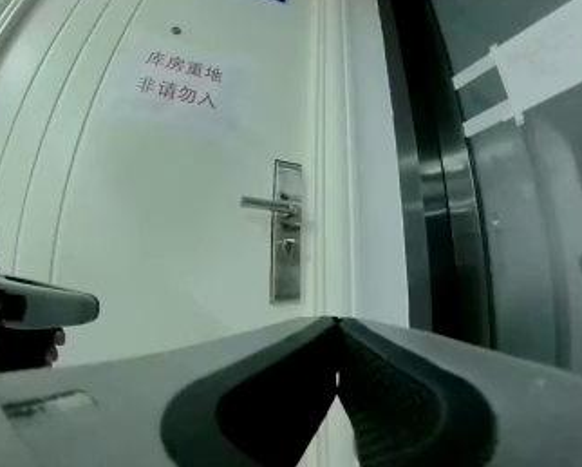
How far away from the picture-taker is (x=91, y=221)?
18.92 inches

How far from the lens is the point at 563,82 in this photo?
1.218ft

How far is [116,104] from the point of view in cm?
50.1

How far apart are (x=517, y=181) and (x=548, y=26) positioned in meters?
0.428

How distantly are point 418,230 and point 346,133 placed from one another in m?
0.329

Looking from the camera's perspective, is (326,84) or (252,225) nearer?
(252,225)

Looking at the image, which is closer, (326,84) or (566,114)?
(566,114)

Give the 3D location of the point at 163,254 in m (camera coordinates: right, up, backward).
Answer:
(-0.248, -0.045, -0.531)

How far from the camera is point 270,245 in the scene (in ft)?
2.013

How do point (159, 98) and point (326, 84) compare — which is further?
point (326, 84)

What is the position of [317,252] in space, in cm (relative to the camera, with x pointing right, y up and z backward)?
(5.8, -4.4, -62.2)

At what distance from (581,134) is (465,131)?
327 mm

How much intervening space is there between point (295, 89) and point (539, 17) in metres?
0.709

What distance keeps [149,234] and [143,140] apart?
191 mm

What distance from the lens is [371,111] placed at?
730mm

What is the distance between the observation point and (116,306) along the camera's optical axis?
19.31 inches

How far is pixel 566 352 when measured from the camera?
40.7 cm

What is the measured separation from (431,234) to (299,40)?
27.07 inches

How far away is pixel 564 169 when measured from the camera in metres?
0.405

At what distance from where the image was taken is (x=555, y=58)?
37.1cm

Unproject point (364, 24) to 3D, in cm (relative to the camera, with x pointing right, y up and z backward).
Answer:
(24.4, 75.0, -77.7)
